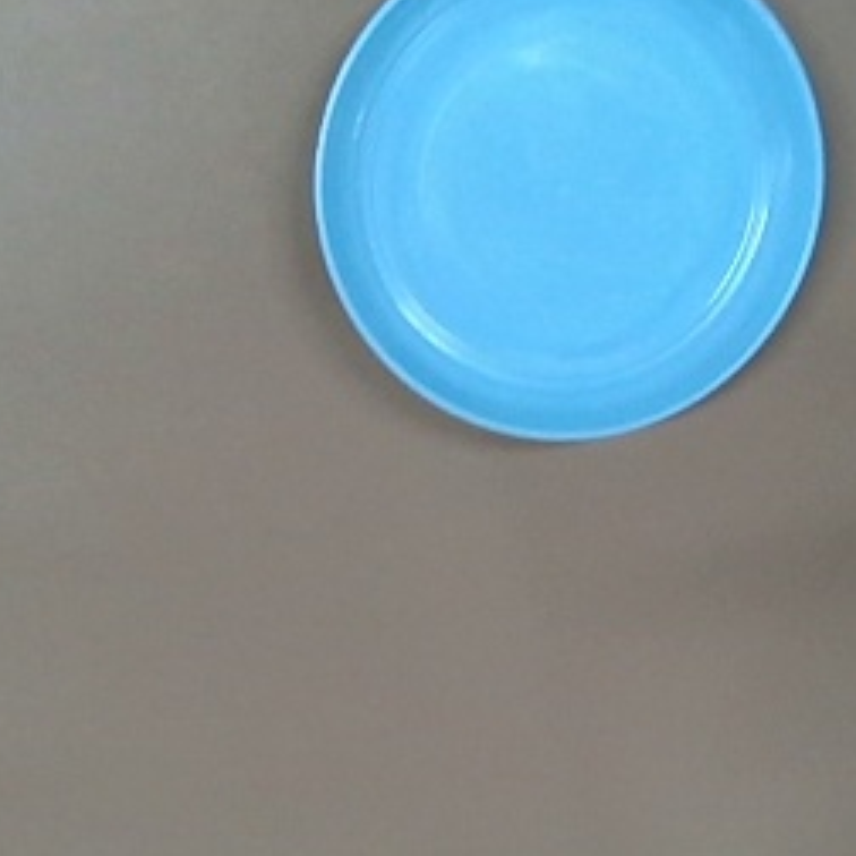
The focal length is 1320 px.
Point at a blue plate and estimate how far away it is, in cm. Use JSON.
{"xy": [565, 161], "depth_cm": 52.8}
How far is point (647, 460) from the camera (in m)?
0.567
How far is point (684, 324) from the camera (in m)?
0.540
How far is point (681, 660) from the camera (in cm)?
59.1
